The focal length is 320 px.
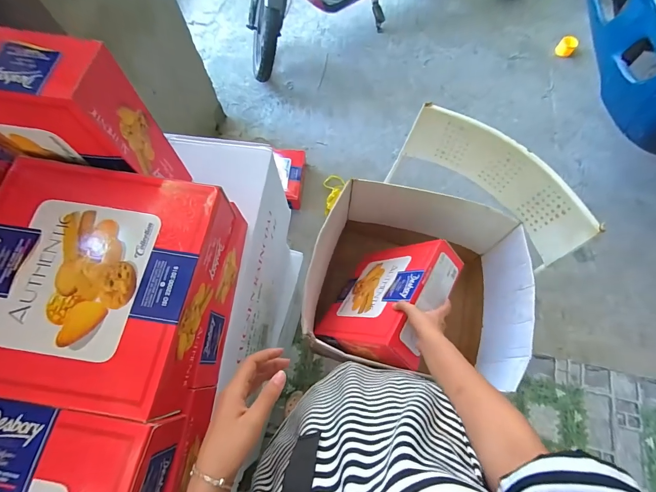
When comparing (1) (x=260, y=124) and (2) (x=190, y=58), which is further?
(1) (x=260, y=124)

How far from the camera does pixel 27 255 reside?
1.256ft

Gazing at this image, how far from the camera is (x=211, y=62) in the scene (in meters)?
1.95

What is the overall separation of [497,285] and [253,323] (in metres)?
0.58

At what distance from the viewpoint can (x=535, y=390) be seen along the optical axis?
47.76 inches

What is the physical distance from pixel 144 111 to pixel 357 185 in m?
0.56

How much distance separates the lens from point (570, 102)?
5.425ft

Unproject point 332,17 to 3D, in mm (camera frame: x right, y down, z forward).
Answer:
(29, -1427, 2040)

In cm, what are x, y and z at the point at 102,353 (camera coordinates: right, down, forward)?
(-23.7, 11.4, 34.4)

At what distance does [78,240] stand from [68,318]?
93mm

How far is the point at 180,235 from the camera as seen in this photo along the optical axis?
395mm

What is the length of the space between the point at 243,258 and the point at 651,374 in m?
1.65

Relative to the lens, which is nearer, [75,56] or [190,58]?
[75,56]

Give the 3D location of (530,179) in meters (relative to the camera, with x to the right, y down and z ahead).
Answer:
(0.414, -0.136, 0.653)

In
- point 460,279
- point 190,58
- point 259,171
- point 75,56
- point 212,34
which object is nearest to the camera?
point 75,56

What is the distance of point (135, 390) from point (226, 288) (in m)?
0.20

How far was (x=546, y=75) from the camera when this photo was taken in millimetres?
1736

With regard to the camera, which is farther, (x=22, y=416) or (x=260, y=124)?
(x=260, y=124)

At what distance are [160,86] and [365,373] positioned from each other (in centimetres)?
121.6

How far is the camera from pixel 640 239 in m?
1.46

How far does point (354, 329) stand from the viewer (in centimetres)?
67.7

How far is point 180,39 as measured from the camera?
3.971 feet

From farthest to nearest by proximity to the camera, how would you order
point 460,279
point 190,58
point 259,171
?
point 190,58, point 460,279, point 259,171
